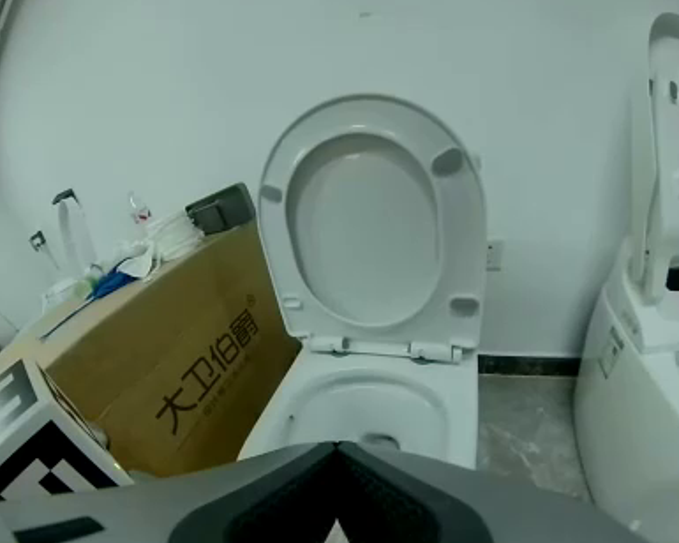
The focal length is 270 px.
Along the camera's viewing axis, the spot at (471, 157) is 31 cm out.
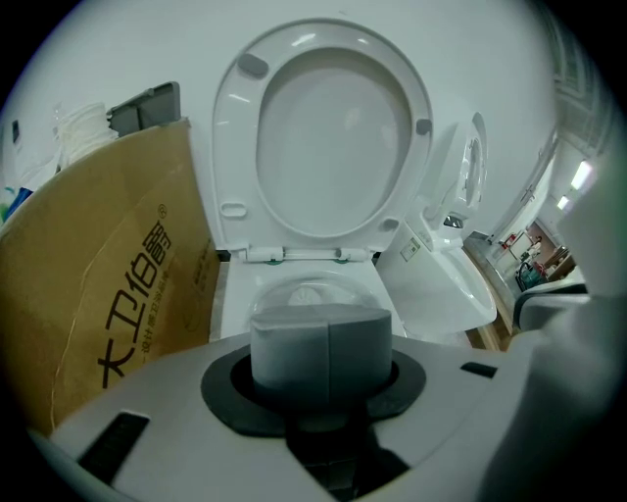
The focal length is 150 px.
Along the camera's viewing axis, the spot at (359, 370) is 5 cm out.
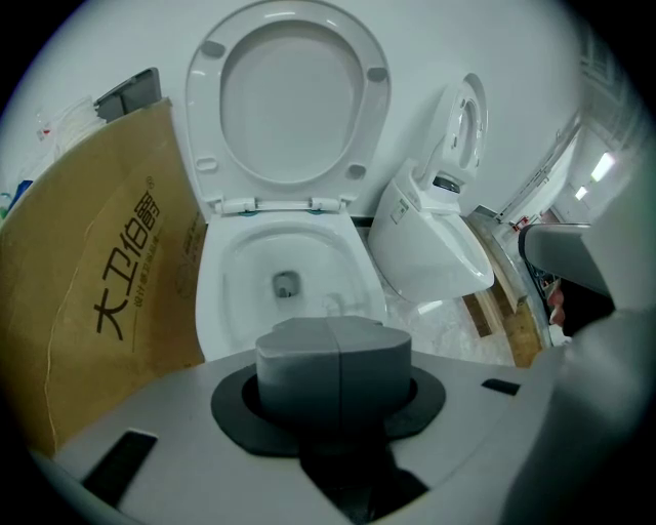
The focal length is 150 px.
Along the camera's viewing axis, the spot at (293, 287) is 52 cm out.
